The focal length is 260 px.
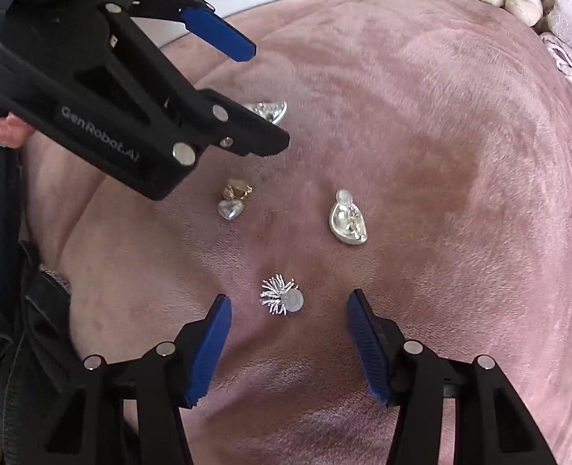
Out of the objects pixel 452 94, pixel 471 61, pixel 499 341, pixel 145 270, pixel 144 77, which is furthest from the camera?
pixel 471 61

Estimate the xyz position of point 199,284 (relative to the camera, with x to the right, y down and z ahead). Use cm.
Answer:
(-4.4, 2.7, 12.7)

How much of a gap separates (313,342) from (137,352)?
3.89 inches

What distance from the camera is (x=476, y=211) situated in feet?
0.38

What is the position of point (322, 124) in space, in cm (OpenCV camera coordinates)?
(2.3, -6.8, 15.3)

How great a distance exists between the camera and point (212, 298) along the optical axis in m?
0.12

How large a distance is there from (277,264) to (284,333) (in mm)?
34

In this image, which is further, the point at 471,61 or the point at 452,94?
the point at 471,61

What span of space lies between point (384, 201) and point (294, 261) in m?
0.06

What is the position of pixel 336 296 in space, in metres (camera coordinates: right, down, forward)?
(0.024, 0.030, 0.118)

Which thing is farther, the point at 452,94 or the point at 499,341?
the point at 452,94

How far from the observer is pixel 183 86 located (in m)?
0.07

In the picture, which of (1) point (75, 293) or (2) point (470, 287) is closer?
(2) point (470, 287)

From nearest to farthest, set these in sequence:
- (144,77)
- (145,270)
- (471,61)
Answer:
1. (144,77)
2. (145,270)
3. (471,61)

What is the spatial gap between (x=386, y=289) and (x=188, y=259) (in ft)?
0.33

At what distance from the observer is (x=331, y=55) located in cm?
18.0

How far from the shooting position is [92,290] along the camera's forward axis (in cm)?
13.5

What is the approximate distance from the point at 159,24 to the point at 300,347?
32.8 centimetres

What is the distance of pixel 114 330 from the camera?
0.12 meters

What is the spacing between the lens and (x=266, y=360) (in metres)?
0.11

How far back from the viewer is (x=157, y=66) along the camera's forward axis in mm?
60

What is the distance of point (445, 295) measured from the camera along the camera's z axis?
0.10m

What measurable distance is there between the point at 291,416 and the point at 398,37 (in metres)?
0.32
